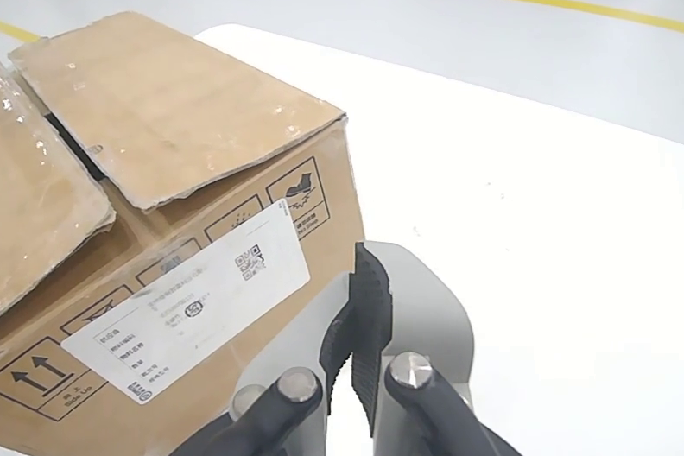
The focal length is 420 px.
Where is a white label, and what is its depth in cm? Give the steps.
Location: (196, 308)
Endpoints: (99, 374), (299, 244)
Size in pixels = √((299 - 99)² + (374 - 244)²) = 239 px
True size ≈ 12.6 cm
Depth = focal length · true size / size in pixels = 420 · 12.6 / 239 = 22.1 cm
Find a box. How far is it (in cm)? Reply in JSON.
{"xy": [27, 248], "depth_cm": 18.4}
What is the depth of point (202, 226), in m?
0.202
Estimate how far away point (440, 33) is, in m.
1.777
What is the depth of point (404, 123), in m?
0.466
